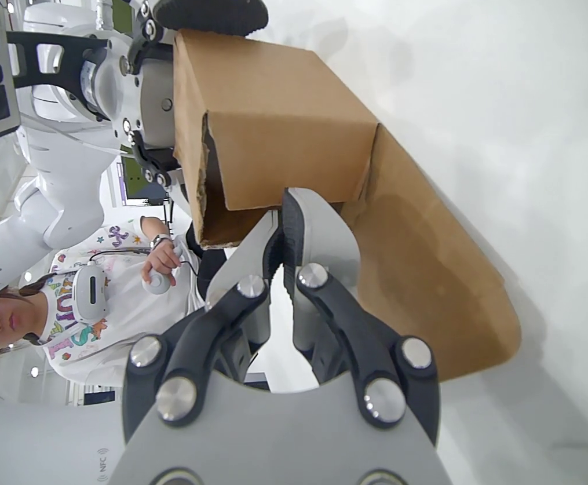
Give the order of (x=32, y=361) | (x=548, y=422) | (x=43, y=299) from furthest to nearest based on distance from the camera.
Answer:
1. (x=32, y=361)
2. (x=43, y=299)
3. (x=548, y=422)

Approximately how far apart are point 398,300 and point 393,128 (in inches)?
3.06

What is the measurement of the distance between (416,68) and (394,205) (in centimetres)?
5.7

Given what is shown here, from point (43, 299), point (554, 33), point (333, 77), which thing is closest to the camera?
point (554, 33)

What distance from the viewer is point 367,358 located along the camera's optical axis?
0.07m

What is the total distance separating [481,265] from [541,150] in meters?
0.04

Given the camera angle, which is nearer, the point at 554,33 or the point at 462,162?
the point at 554,33

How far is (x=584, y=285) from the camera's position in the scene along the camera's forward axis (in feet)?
0.22

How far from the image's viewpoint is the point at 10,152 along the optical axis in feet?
12.41

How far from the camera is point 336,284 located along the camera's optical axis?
0.287 ft

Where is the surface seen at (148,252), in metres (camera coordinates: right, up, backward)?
(-0.426, -0.025, -0.815)

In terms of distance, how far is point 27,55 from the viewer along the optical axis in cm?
14.6

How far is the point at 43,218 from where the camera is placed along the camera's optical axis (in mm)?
401

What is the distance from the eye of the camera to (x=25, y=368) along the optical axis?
3.63 meters

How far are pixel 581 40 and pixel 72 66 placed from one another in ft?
0.86

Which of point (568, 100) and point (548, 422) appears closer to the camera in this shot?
point (568, 100)

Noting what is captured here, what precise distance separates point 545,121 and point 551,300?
50mm

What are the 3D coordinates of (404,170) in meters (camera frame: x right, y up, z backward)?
(0.046, 0.031, -0.111)

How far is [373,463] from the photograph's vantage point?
0.05 meters

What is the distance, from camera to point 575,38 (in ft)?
0.18

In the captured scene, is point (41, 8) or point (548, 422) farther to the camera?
point (41, 8)

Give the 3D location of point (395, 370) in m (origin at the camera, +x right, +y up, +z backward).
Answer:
(0.023, -0.029, -0.066)

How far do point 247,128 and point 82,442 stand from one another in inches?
19.22
